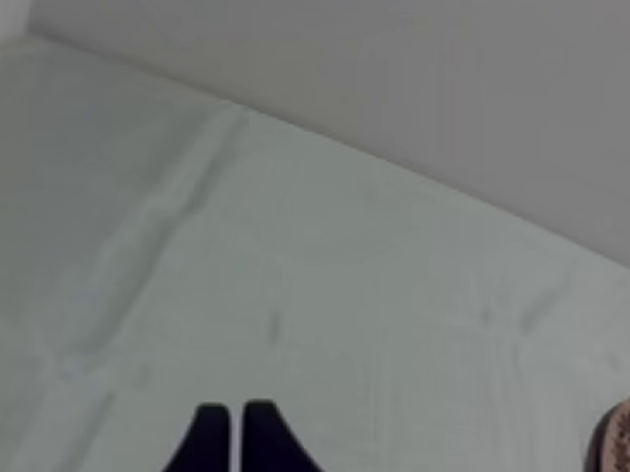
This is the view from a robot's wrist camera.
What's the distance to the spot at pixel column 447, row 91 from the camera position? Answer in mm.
Roughly 594 mm from the viewpoint.
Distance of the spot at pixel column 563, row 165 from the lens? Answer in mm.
606 mm, roughly.
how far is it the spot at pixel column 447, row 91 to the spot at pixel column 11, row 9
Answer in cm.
~43.1 cm
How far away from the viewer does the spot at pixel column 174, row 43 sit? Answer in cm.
61.0 cm or so.
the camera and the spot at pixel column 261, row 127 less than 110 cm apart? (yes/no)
Yes.
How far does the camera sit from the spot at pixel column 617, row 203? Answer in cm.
Roughly 61.2 cm.
